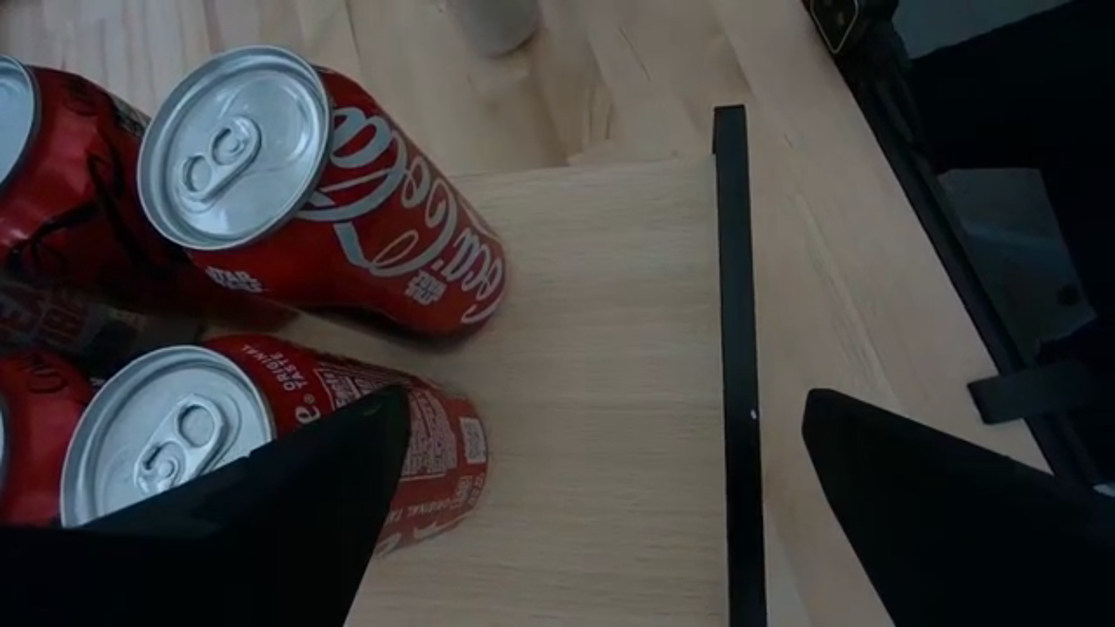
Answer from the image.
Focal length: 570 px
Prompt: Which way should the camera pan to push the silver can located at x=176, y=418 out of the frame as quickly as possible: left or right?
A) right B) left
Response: A)

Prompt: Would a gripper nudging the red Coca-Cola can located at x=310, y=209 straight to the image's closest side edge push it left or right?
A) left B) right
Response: A)

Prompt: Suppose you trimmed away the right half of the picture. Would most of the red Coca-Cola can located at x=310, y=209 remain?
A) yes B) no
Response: A)

